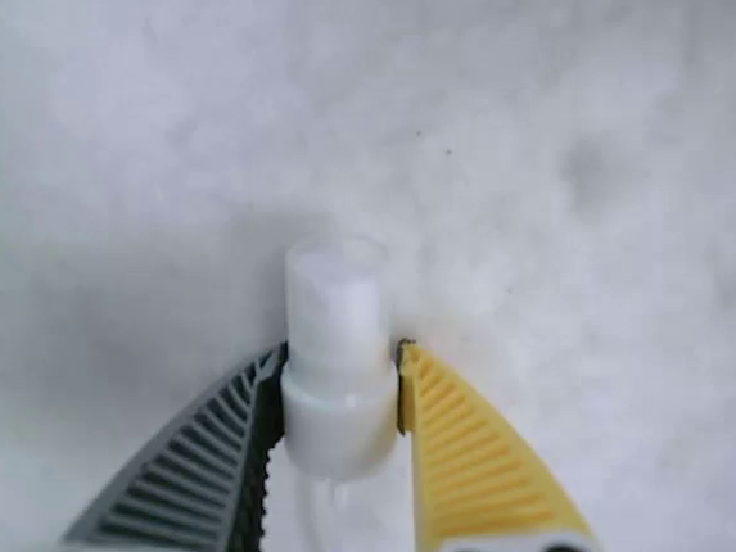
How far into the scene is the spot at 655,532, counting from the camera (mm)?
Maybe 147 mm.

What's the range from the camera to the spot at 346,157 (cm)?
Its depth is about 11.0 cm.

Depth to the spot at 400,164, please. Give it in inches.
About 4.4 in.

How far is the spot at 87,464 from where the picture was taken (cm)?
Roughly 13.8 cm from the viewpoint.

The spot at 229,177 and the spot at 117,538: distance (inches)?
Looks like 2.5 in.

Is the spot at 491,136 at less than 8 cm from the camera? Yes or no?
no

